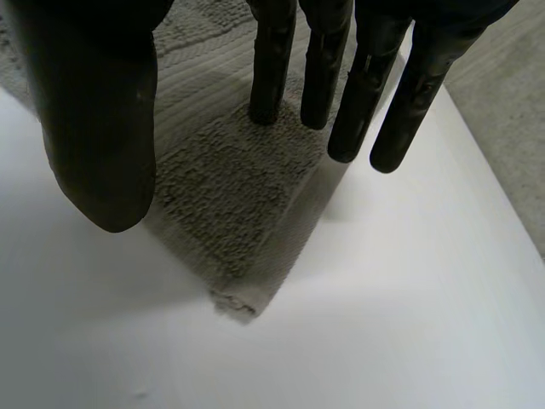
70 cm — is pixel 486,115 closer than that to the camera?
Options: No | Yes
Yes
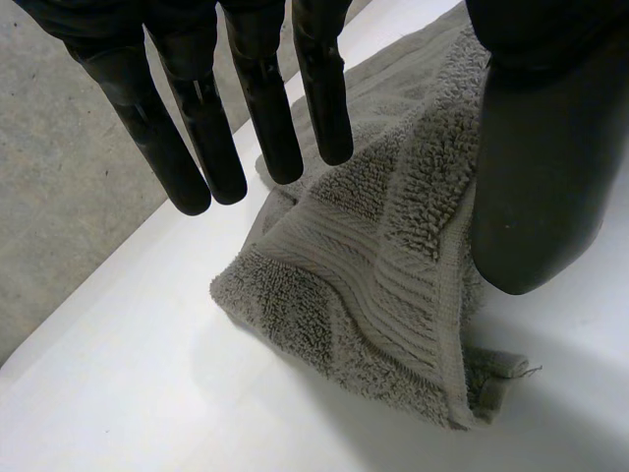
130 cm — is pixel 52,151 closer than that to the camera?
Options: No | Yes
Yes
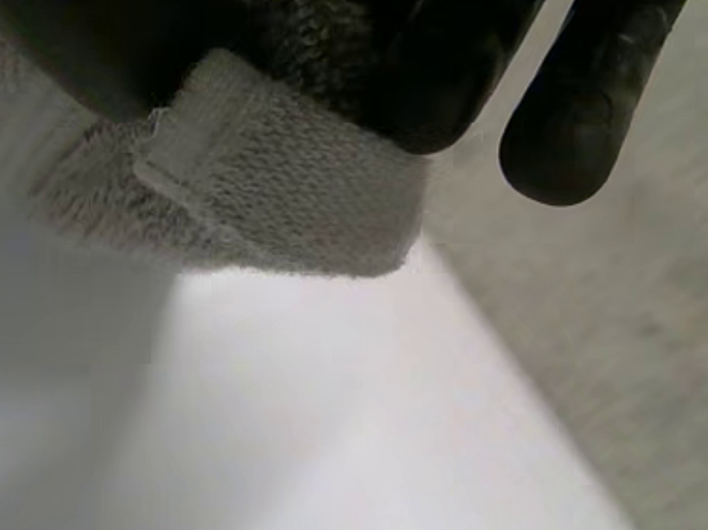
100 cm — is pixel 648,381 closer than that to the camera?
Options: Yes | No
Yes
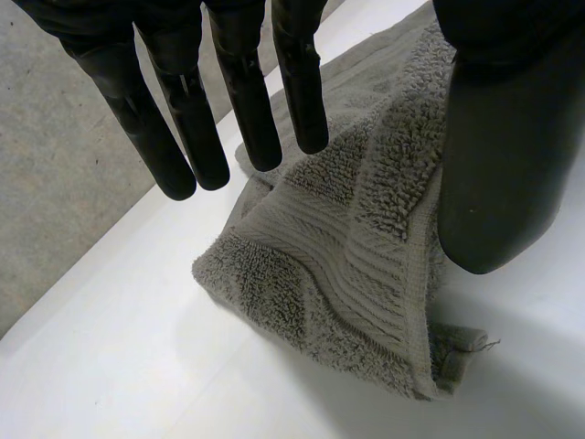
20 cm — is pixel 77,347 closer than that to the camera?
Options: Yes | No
No
